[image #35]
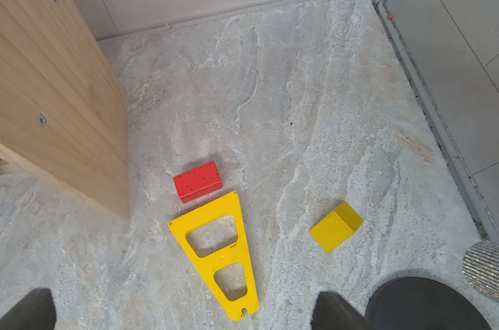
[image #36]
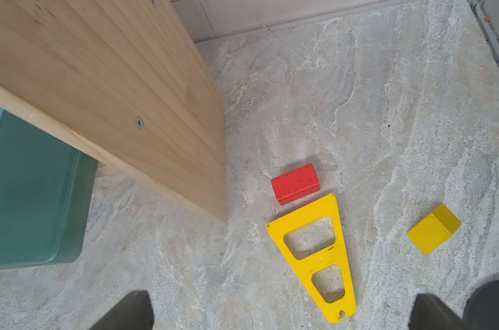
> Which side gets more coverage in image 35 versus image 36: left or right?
right
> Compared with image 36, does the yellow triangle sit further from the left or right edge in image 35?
right
